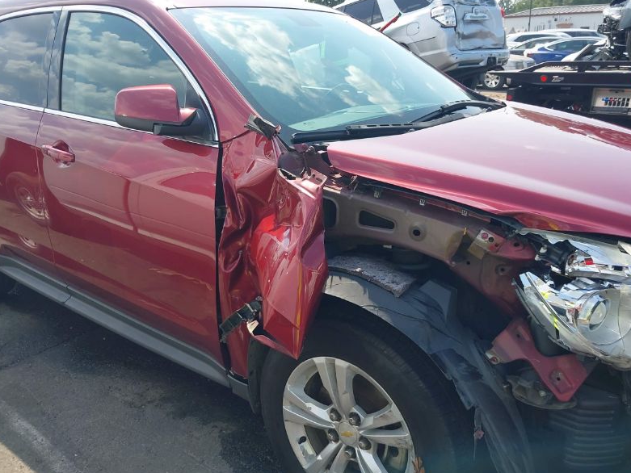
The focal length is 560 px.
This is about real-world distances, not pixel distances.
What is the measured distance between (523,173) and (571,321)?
0.54 metres

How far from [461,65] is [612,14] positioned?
9.45 feet

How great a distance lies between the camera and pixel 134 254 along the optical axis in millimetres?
2476

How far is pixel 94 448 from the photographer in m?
2.57

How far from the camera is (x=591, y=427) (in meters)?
1.66

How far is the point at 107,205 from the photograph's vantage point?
250 centimetres

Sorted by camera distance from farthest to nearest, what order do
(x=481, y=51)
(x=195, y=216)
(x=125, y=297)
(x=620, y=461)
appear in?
(x=481, y=51)
(x=125, y=297)
(x=195, y=216)
(x=620, y=461)

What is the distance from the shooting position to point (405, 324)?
175 cm

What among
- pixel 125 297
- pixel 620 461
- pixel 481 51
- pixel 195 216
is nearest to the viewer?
pixel 620 461

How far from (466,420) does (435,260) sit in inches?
22.0

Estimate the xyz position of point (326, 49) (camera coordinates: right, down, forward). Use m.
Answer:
(0.06, -0.94, 2.84)

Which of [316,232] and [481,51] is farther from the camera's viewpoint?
[481,51]

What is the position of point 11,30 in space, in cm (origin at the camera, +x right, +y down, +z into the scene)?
(-174, -118, 324)

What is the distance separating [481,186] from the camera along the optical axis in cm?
177

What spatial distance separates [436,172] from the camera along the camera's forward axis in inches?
72.5

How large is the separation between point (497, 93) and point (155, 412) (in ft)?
33.8

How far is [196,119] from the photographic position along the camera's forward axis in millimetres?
2182

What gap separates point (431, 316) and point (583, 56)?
7.25m

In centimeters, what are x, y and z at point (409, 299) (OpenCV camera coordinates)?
(30, 20, 182)

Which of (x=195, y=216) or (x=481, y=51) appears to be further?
(x=481, y=51)

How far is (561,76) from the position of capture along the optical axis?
6259 mm

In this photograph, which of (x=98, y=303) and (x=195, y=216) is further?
(x=98, y=303)

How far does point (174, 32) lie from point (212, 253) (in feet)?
3.16
